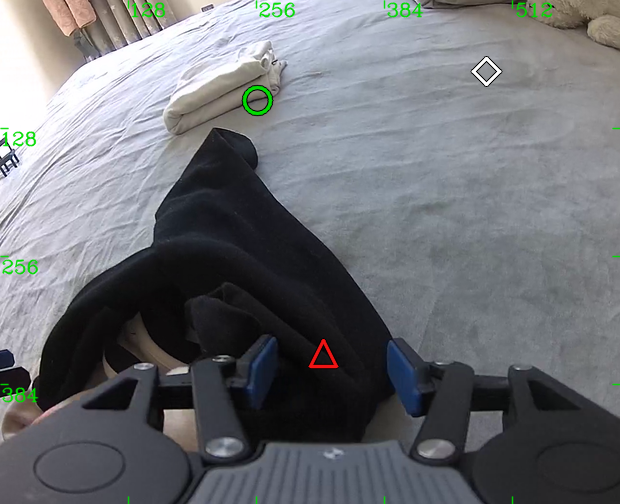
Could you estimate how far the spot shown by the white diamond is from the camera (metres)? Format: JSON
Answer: {"estimate_m": 0.375}
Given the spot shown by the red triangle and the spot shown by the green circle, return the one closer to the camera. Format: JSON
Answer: {"estimate": "spot shown by the red triangle"}
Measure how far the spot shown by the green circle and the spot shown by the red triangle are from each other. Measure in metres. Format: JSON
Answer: {"estimate_m": 0.423}
